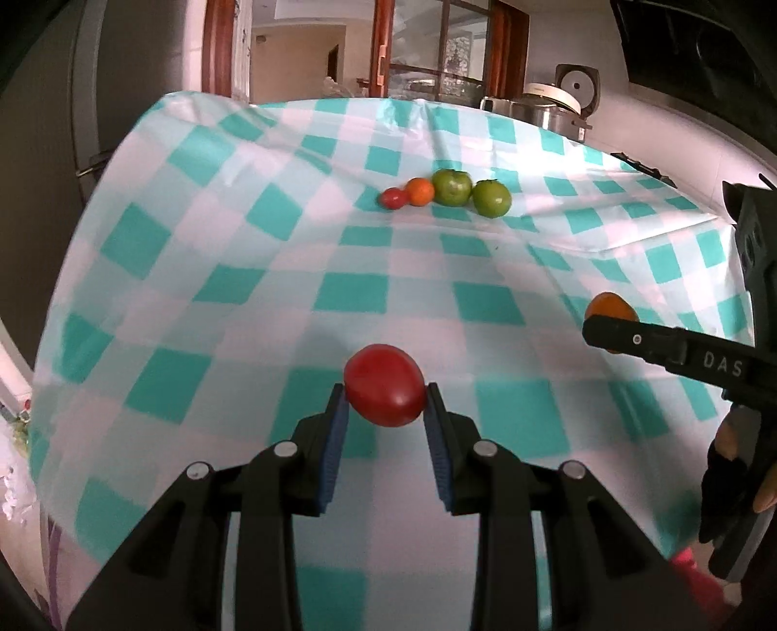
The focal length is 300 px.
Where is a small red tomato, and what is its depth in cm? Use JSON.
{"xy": [394, 198], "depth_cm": 39.6}
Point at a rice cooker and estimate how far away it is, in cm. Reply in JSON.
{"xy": [559, 105], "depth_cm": 77.4}
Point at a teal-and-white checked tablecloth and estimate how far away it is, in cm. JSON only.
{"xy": [350, 291], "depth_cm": 24.4}
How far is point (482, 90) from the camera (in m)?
1.29
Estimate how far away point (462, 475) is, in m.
0.07
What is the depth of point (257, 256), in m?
0.28
